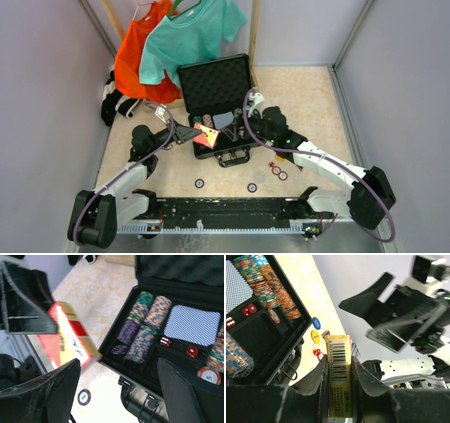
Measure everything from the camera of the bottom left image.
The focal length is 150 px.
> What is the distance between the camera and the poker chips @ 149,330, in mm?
That's 319 mm.
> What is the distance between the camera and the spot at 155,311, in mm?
That's 325 mm.
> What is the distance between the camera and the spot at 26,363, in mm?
That's 545 mm.
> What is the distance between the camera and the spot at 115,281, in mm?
That's 489 mm.
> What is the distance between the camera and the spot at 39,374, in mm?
That's 498 mm.
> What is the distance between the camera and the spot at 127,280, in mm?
That's 463 mm.
